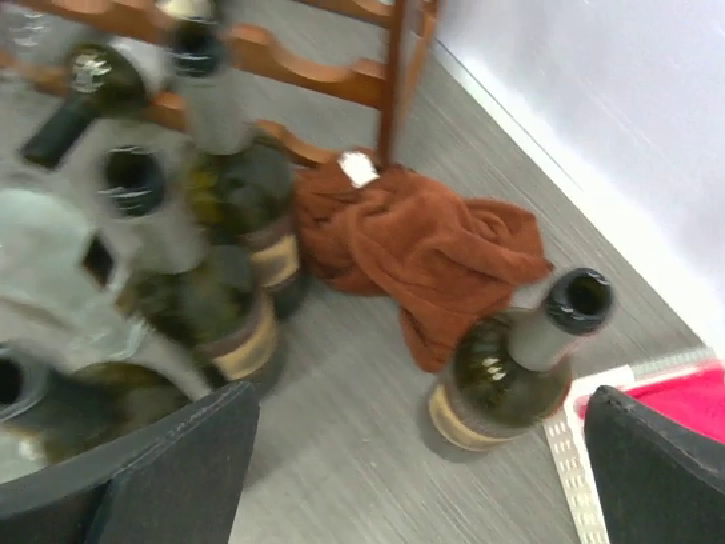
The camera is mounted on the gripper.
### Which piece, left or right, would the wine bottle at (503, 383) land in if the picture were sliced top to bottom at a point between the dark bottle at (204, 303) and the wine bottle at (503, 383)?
right

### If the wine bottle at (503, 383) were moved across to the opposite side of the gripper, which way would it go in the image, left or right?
left

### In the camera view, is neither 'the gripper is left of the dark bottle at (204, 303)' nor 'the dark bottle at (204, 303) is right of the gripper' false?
no

